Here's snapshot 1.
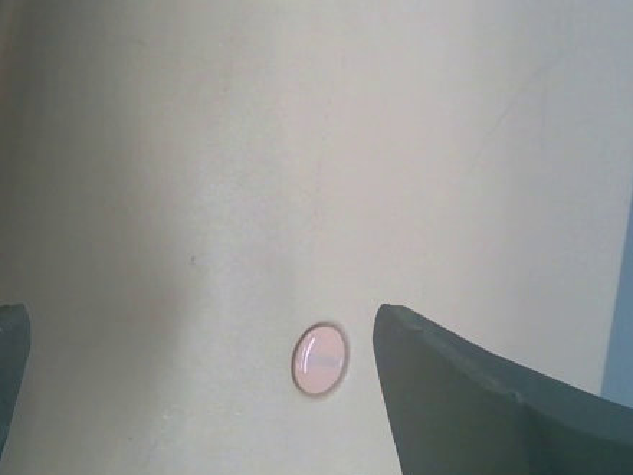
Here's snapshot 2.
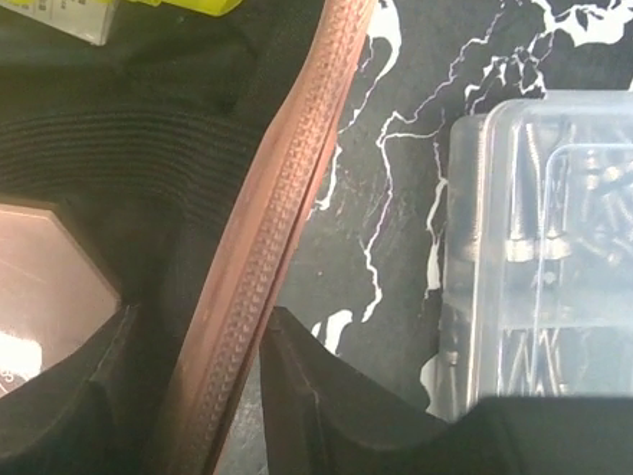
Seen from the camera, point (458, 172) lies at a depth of 21 centimetres.
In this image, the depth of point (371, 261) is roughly 23 centimetres.
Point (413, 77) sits 22 centimetres from the camera.
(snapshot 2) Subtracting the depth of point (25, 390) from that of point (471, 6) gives 14 centimetres.
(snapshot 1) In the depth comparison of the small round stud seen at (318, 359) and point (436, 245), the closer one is the small round stud seen at (318, 359).
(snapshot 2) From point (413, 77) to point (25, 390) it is 17 centimetres.
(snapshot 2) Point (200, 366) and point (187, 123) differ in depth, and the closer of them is point (200, 366).
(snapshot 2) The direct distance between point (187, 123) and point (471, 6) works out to 13 centimetres.
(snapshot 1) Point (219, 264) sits 19 centimetres from the camera.
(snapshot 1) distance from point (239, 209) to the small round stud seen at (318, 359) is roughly 7 centimetres
